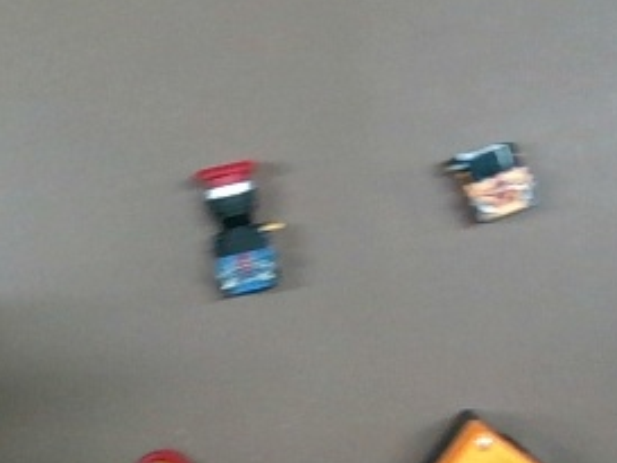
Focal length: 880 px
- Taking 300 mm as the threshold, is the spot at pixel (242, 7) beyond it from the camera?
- yep
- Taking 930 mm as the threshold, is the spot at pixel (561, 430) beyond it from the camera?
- nope
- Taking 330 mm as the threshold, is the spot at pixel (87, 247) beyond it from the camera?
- yep
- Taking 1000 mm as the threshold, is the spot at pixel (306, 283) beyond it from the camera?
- nope
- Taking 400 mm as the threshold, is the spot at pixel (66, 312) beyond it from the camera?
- yep
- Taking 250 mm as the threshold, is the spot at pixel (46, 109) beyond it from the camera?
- yep
